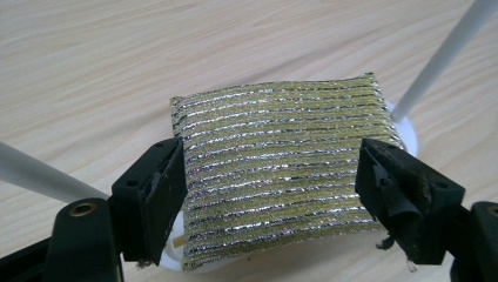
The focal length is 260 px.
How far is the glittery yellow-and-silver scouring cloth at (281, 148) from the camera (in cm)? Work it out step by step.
Actual span ≈ 8.5 cm
Edge pixels: (269, 83), (298, 241)
Span in pixels = √((298 - 269)² + (241 - 83)²) = 161 px
Depth = focal length · actual span / span in pixels = 260 · 8.5 / 161 = 13.7 cm
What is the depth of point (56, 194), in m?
0.070
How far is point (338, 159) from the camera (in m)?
0.131
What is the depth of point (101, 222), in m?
0.059
